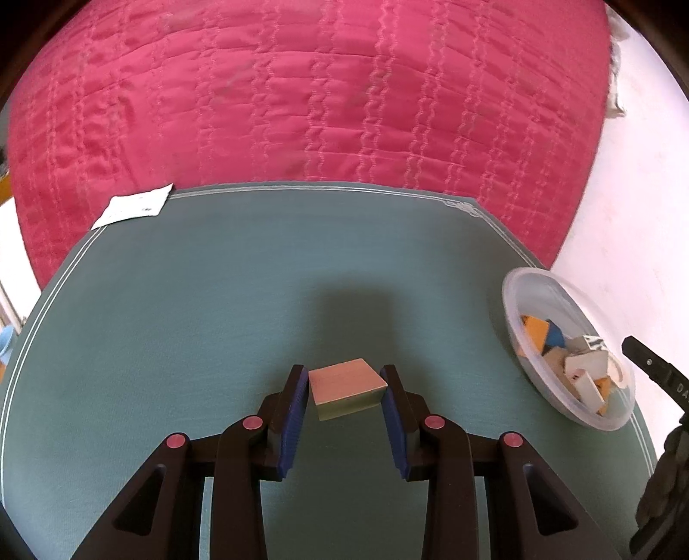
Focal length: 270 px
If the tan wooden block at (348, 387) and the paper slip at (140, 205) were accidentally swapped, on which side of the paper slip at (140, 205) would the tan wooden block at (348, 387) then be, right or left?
Left
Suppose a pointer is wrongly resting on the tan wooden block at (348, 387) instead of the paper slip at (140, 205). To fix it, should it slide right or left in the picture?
Left
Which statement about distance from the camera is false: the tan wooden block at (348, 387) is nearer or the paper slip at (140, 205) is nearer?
The paper slip is nearer
